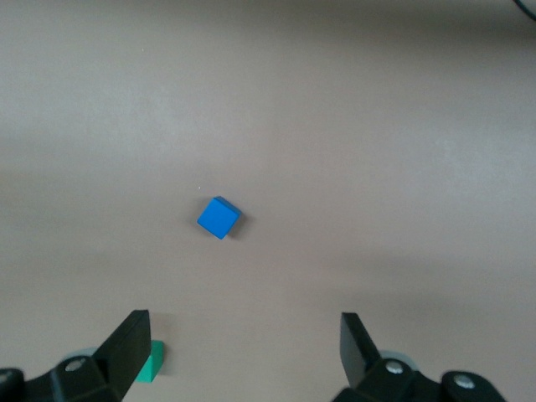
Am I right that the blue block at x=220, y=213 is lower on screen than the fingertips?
No.
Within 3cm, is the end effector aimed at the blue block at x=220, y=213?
no
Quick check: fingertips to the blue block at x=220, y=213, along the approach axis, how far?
The blue block at x=220, y=213: 35.2cm.
